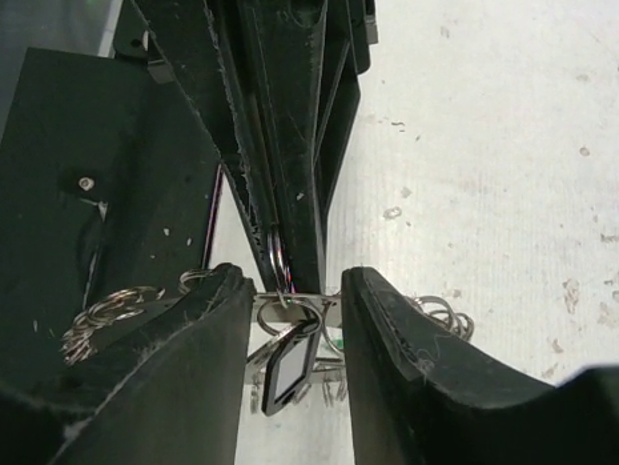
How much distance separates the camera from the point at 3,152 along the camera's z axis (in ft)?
1.14

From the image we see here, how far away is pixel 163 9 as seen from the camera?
0.14 meters

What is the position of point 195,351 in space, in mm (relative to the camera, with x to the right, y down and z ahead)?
(-18, 18, 90)

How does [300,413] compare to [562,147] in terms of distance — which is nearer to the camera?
[300,413]

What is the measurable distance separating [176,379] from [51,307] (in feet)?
0.93

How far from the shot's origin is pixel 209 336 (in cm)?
10.1

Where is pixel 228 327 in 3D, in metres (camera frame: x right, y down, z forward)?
(-0.016, 0.018, 0.115)

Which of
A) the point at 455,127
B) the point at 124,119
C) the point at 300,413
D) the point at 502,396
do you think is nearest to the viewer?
the point at 502,396

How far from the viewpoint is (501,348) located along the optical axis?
350 mm

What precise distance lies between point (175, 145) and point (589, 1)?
1.068 ft

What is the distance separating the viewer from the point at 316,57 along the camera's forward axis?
140mm

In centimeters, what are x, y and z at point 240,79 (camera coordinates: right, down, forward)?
(-1.7, -3.8, 14.4)

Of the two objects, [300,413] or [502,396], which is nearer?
[502,396]

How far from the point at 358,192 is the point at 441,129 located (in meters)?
0.07

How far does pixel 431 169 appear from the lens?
377 millimetres

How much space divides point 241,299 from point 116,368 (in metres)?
0.05

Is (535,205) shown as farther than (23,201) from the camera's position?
Yes

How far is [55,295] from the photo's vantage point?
0.33 m

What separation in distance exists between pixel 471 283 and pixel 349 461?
0.13m

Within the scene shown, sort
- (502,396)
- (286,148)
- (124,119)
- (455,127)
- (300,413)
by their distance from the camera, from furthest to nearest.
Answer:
(455,127)
(124,119)
(300,413)
(286,148)
(502,396)

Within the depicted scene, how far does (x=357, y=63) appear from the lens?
191 millimetres

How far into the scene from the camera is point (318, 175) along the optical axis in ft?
0.57

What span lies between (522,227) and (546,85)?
0.357 feet
